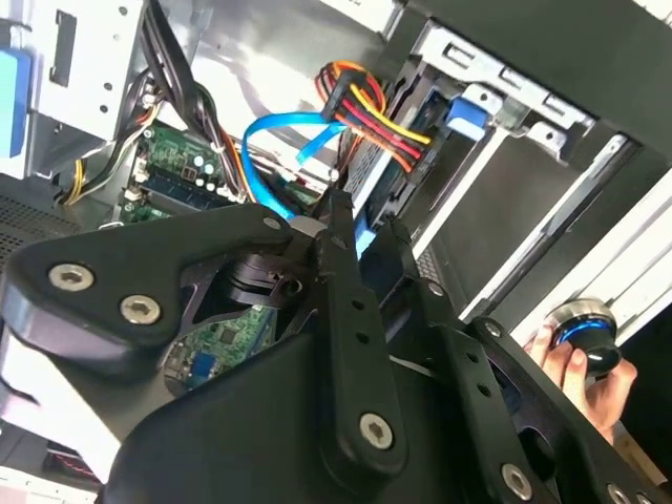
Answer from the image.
Question: Which one is farther, camera-wise: the spot at pixel (403, 89) or the spot at pixel (511, 392)?
Answer: spot at pixel (403, 89)

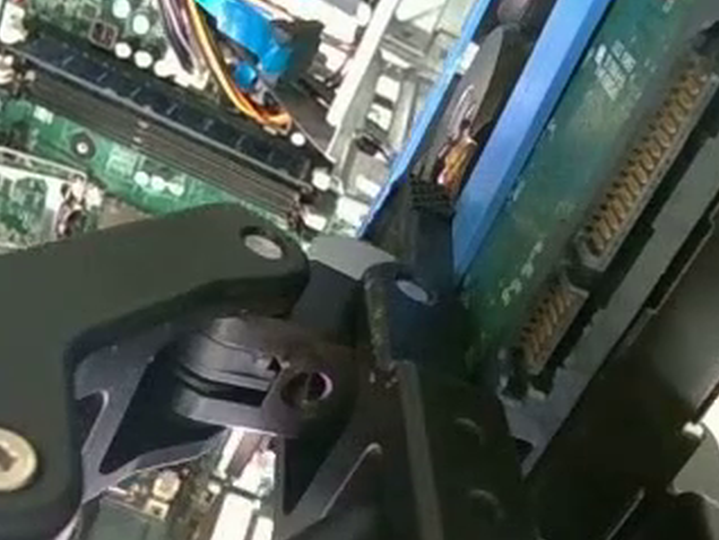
Question: Which one is farther, camera-wise: the spot at pixel (532, 410) or the spot at pixel (16, 129)?
Answer: spot at pixel (16, 129)

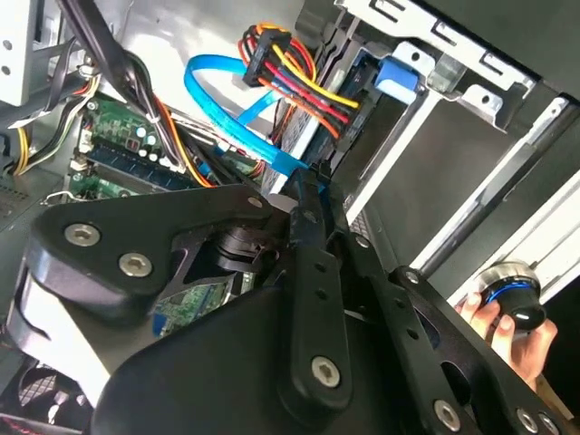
Question: Which one is farther, camera-wise: the spot at pixel (191, 159) or the spot at pixel (517, 326)?
Answer: spot at pixel (517, 326)

